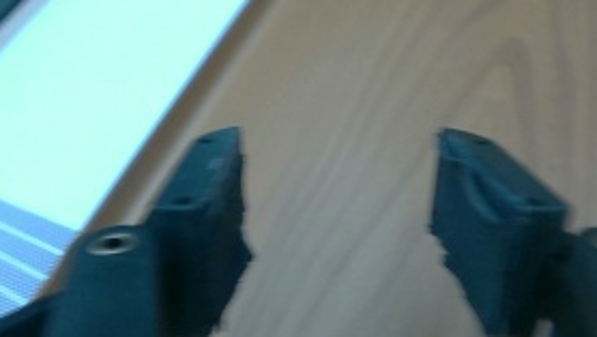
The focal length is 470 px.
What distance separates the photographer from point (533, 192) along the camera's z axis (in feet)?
0.261

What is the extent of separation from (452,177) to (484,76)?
0.105 meters

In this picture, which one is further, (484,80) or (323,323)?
(484,80)

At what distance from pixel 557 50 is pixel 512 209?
0.436 ft

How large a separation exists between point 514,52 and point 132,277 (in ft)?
0.572

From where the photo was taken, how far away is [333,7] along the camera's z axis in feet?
0.810

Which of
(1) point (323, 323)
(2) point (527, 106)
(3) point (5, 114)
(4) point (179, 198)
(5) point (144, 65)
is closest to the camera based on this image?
(4) point (179, 198)

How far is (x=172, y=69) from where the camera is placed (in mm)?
274

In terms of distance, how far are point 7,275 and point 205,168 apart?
18.2 centimetres

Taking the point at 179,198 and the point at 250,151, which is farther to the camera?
the point at 250,151

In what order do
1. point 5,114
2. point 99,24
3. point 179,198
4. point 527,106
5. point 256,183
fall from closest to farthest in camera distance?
point 179,198 < point 527,106 < point 256,183 < point 5,114 < point 99,24

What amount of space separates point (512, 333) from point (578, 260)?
0.019m

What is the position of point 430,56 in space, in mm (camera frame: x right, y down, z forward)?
(57, -48, 202)

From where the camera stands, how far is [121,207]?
0.683ft

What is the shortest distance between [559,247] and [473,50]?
5.37 inches

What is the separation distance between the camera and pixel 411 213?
16.1 cm

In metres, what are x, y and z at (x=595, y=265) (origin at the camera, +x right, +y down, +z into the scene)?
(0.046, 0.015, 0.070)

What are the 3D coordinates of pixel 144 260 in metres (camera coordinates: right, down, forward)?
(-0.024, 0.014, 0.073)

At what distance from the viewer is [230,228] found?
0.094m

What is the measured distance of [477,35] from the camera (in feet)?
0.653

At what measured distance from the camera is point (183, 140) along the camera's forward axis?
0.226 m

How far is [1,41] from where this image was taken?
0.418 m

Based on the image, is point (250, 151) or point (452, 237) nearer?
point (452, 237)
